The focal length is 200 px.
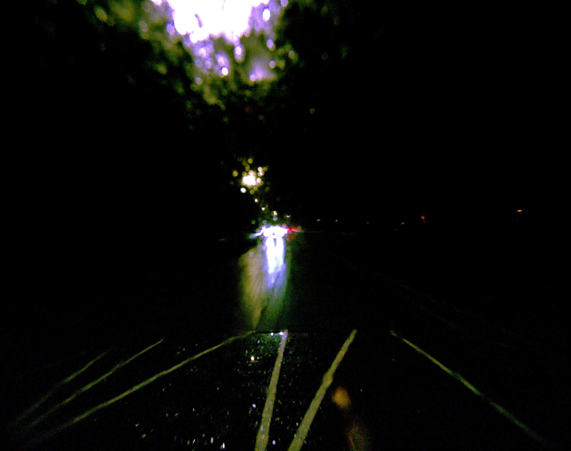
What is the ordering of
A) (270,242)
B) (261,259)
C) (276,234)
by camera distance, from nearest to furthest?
(261,259), (270,242), (276,234)

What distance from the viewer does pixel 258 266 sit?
28.2ft

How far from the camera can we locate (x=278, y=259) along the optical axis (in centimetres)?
1024

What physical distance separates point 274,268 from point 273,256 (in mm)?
3147

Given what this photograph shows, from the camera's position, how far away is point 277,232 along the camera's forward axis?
32802mm

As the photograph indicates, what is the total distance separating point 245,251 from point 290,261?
14.5ft

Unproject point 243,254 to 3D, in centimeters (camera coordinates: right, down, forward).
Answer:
(-252, 171, 1218)

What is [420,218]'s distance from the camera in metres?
23.6

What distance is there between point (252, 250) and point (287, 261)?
5.28 metres

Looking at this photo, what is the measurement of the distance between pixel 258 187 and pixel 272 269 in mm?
29698

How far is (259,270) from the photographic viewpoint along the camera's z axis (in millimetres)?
7919

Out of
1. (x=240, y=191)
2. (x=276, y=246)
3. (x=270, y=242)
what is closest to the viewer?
(x=240, y=191)

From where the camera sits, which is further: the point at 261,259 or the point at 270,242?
the point at 270,242

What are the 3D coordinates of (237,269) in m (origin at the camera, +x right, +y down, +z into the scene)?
(-1.95, 1.77, 8.31)

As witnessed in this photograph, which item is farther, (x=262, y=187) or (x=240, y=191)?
(x=262, y=187)

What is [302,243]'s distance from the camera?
18.8 meters

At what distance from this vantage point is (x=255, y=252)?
1331 cm

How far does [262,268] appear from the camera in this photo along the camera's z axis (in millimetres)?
8144

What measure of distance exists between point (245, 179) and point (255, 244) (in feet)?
21.5

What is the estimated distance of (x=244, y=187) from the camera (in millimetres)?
13725

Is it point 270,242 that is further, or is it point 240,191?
point 270,242

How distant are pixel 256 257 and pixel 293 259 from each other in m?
2.32

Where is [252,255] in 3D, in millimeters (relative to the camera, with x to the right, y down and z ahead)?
(-1950, 1768, 12162)
